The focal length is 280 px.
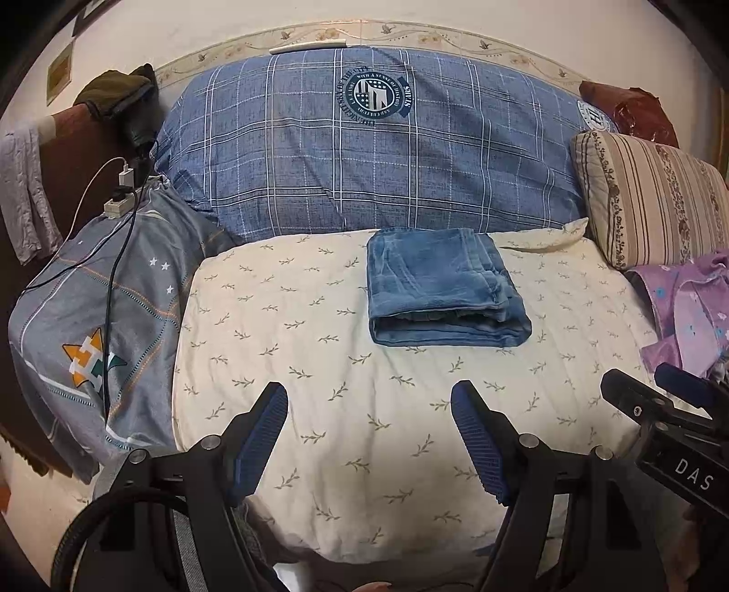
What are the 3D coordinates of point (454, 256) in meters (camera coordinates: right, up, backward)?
(0.146, 0.081, -0.449)

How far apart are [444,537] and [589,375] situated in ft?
1.002

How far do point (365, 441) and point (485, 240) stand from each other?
41.8cm

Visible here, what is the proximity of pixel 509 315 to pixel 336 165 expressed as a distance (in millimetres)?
513

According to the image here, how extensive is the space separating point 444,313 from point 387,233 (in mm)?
203

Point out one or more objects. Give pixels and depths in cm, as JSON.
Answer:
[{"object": "blue pants", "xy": [444, 287], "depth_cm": 40.1}, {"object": "big blue checked pillow", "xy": [365, 160], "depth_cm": 61.7}]

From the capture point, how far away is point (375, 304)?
0.387m

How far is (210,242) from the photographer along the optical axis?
0.611m

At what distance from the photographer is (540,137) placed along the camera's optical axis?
57.2 centimetres

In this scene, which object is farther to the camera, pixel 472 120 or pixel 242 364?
pixel 472 120

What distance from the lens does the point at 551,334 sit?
0.381m

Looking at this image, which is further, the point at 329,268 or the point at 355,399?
the point at 329,268

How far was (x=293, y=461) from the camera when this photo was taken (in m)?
0.284

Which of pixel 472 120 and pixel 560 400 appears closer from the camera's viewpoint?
pixel 560 400

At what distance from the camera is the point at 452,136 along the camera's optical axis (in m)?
0.584

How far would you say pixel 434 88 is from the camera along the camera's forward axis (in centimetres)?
54.4

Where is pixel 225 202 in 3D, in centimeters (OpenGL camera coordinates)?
(-36.2, 26.2, -62.5)

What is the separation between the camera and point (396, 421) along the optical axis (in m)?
0.319
